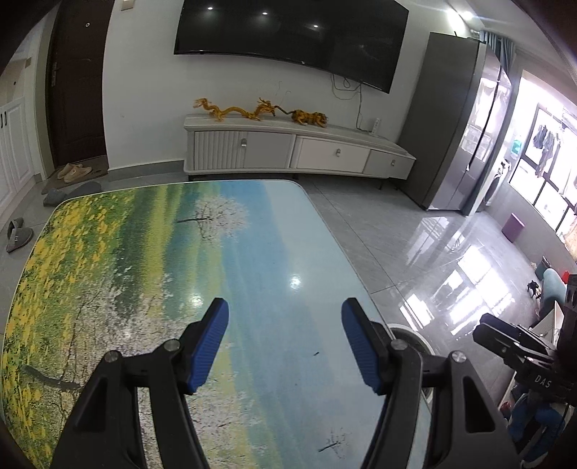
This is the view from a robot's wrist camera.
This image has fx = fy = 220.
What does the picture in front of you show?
It shows a living area with a long, colourfully patterned table in front of black gripper jaws, and a low white cabinet beneath a wall-mounted TV.
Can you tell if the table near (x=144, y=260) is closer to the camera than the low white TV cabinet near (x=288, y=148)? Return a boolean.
True
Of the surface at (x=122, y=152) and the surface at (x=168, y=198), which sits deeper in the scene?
surface at (x=122, y=152)
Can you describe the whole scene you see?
A table with a glossy top patterned in yellow, green, white and blue fills the foreground, with black gripper parts reaching over it. Behind it, a low white cabinet with golden dragon-like ornaments stands under a large wall-mounted TV, with a tall grey fridge to its right. The floor is shiny grey tile, with shoes near a dark door on the left and a bright window on the right.
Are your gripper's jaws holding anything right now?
No, they're empty.
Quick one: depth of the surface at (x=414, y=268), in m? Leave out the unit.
1.097
